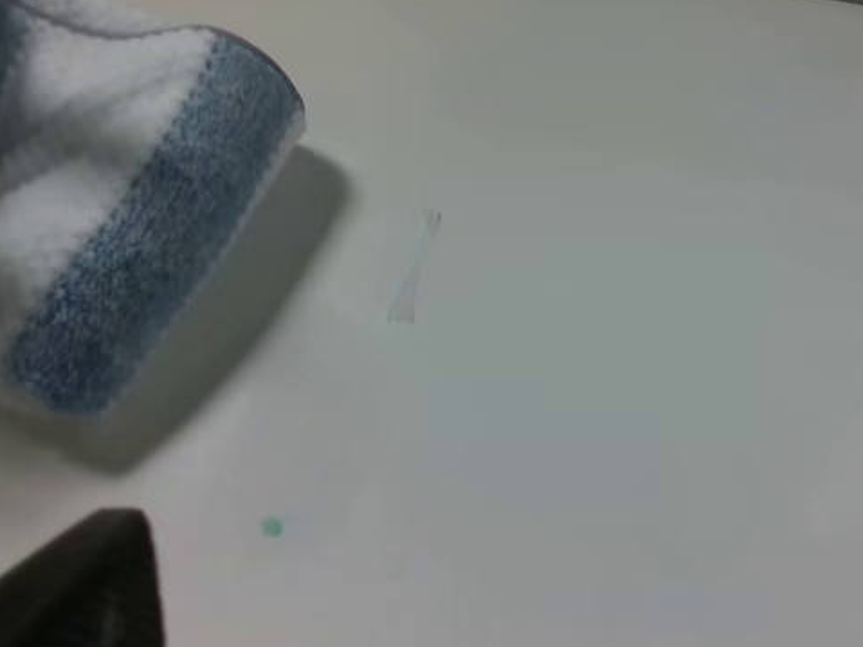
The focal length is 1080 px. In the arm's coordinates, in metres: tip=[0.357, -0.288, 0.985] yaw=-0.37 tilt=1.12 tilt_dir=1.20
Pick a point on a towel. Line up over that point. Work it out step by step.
Towel: pixel (112, 251)
Spot straight below the gripper: below the image
Offset right in the image ≈ -0.156 m
Offset up in the image ≈ 0.224 m
Image right, in the arm's axes = (cos(yaw), sin(yaw)) = (cos(-0.37), sin(-0.37)) = (0.932, -0.362)
Image up, in the arm's axes = (-sin(yaw), cos(yaw)) = (0.362, 0.932)
Move = offset right × image right + offset up × image up = -0.156 × (0.932, -0.362) + 0.224 × (0.362, 0.932) = (-0.064, 0.265) m
New position = tip + move = (0.357, -0.288) + (-0.064, 0.265) = (0.293, -0.023) m
Distance to move = √((-0.064)² + 0.265²) = 0.273 m
Lined up before the move (within 0.02 m)? 0.273 ≥ 0.02, so no
